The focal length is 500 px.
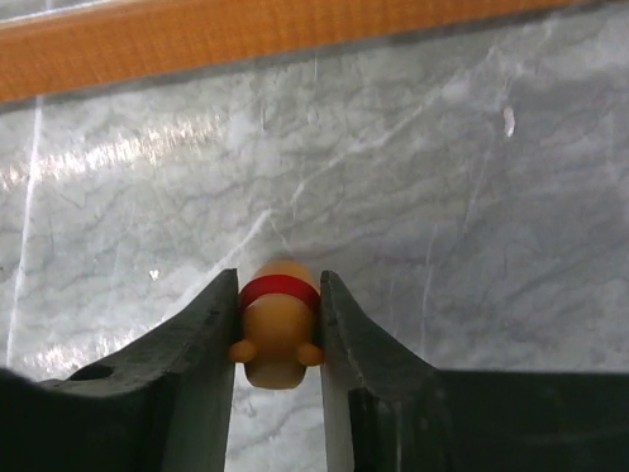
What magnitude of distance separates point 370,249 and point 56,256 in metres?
0.11

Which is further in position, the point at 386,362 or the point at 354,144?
the point at 354,144

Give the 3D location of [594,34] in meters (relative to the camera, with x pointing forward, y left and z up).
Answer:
(0.154, -0.087, 0.063)

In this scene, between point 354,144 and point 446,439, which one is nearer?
point 446,439

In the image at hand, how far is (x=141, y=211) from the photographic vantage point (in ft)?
0.56

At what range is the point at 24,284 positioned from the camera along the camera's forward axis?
0.577 feet

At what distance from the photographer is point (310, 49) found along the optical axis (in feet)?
0.52

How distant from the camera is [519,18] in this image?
0.15 m

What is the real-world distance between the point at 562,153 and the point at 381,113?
0.06 m

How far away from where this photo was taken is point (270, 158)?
165 millimetres

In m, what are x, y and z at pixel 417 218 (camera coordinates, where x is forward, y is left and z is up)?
(0.167, -0.034, 0.006)

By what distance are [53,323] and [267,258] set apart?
83mm

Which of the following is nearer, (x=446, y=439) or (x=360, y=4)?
(x=446, y=439)

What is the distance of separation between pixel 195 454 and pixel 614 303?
14.9 centimetres

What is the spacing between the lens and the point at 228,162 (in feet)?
0.54

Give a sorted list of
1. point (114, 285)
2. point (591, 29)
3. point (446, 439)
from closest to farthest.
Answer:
point (446, 439)
point (591, 29)
point (114, 285)

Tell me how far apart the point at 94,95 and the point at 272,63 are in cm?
6.1

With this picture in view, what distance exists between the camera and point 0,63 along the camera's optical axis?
0.452 ft

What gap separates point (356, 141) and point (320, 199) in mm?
22

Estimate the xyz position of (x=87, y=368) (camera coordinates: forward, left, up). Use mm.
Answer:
(77, 36, -21)

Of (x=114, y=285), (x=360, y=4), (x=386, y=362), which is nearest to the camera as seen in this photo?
(x=386, y=362)

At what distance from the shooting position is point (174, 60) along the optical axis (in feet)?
0.46

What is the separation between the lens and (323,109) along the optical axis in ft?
0.53
